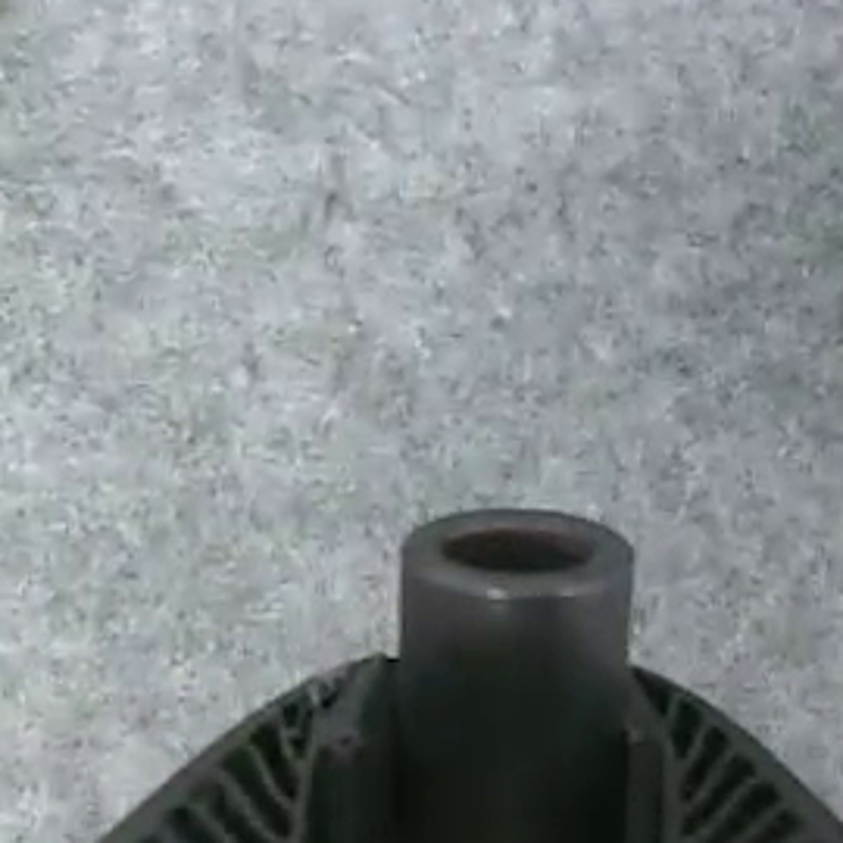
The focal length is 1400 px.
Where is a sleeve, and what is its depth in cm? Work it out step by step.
Location: (516, 663)
Endpoints: (398, 749), (626, 749)
Apparent size = 626 − 398 = 228 px
True size ≈ 2.0 cm
Distance = focal length × true size ÷ apparent size = 1400 × 2.0 ÷ 228 = 12.3 cm
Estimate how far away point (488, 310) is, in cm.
26.1
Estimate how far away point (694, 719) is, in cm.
12.7
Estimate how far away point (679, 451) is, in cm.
26.2
